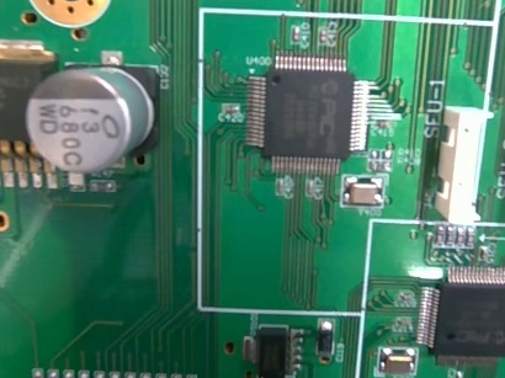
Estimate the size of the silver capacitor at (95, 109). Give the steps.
Real size ~ 1.2 cm
Edge pixels: (39, 151), (137, 80)
Size in pixels = sqrt((137 - 39)**2 + (151 - 80)**2) = 121 px
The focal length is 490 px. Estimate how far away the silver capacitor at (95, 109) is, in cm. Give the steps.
Depth = focal length * real size / size in pixels = 490 * 1.2 / 121 = 4.9 cm
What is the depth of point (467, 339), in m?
0.061
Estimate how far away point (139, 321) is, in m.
0.060
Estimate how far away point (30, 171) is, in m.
0.056
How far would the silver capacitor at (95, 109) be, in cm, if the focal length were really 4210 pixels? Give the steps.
Depth = focal length * real size / size in pixels = 4210 * 1.2 / 121 = 41.8 cm
